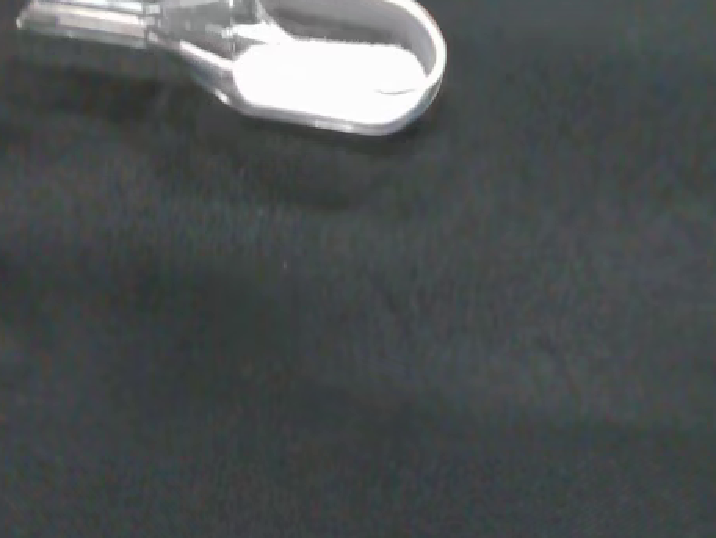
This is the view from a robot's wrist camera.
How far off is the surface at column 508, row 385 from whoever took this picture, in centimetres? 19.1 centimeters
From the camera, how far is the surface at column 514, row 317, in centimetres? 19.8 centimeters
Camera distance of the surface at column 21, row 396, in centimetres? 19.3 centimeters
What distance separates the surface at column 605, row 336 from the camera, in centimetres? 19.5 centimeters
